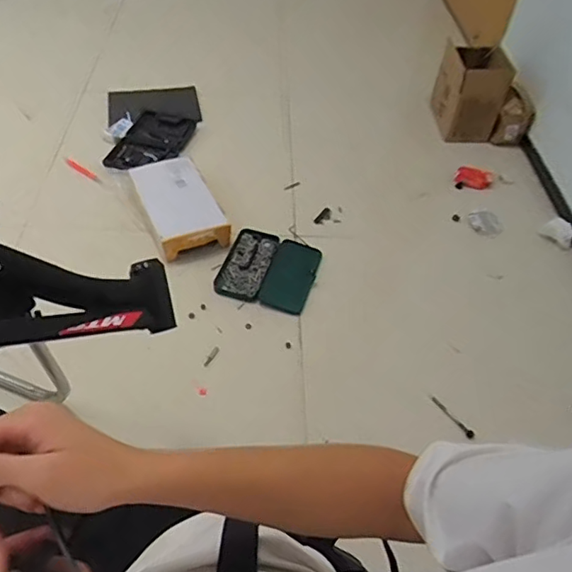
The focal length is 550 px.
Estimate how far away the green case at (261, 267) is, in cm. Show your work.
Edge pixels: (224, 259), (314, 285)
Real size ≈ 25.3 cm
Size in pixels = √((314 − 224)² + (285 − 259)²) = 94 px
Distance = focal length × real size ÷ size in pixels = 550 × 25.3 ÷ 94 = 148.0 cm
